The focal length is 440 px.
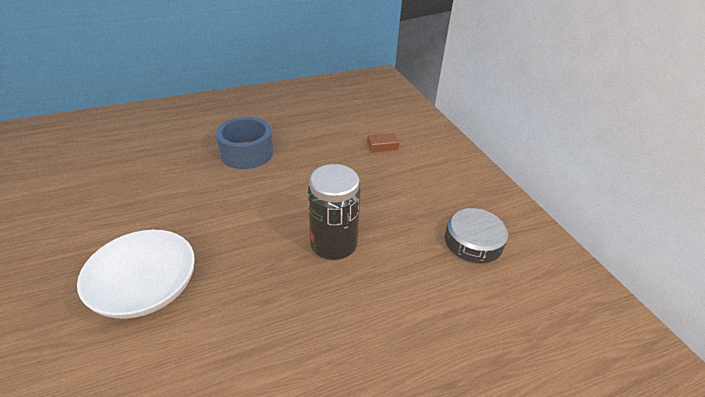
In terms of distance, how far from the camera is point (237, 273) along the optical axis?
0.592 metres

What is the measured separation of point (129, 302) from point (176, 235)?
0.099m

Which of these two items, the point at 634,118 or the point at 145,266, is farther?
the point at 634,118

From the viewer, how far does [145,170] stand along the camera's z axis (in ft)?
2.465

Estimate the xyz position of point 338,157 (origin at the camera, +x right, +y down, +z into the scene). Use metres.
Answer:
(-0.025, -0.073, 0.798)

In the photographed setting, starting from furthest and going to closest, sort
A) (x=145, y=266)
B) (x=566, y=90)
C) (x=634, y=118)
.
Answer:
(x=566, y=90) → (x=634, y=118) → (x=145, y=266)

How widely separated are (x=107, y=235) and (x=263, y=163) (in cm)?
26.6

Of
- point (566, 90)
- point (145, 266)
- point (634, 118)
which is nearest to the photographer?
point (145, 266)

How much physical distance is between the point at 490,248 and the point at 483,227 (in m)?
0.039

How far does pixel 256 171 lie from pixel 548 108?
0.581m

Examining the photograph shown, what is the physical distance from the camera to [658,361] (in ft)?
1.696

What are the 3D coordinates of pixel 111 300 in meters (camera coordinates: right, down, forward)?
(-0.299, 0.126, 0.546)

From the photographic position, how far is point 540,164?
3.041 feet

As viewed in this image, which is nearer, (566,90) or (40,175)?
(40,175)

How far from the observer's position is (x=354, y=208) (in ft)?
1.844

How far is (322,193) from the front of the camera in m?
0.537

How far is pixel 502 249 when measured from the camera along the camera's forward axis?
0.614 metres

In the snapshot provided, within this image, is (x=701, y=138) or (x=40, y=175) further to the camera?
(x=40, y=175)

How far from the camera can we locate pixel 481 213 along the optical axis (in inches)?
25.46

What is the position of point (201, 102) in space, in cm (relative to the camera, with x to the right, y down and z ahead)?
(-32.0, -20.4, 93.1)

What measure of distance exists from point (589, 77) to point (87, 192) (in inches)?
34.02

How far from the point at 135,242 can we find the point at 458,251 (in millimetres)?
441

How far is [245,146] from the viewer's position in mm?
734
